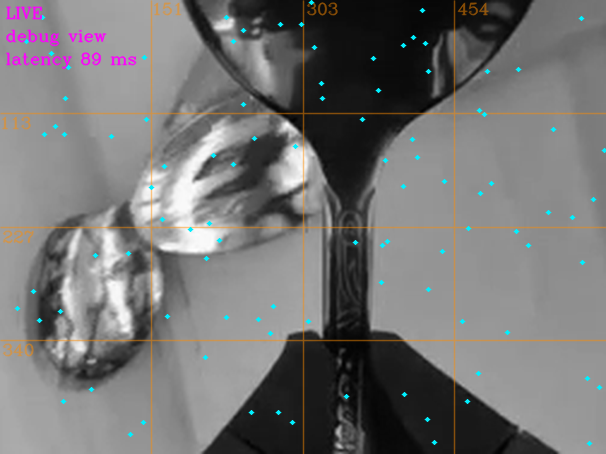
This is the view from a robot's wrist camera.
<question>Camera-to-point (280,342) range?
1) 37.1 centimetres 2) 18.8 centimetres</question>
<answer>2</answer>
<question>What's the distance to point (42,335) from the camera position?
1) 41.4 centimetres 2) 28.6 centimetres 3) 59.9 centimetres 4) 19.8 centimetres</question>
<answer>4</answer>
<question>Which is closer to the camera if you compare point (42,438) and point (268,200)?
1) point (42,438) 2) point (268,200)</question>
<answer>2</answer>
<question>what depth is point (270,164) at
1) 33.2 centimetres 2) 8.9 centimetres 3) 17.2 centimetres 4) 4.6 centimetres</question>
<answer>3</answer>
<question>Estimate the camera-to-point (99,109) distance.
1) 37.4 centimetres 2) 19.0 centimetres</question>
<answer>2</answer>
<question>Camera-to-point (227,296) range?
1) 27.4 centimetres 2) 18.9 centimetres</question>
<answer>2</answer>
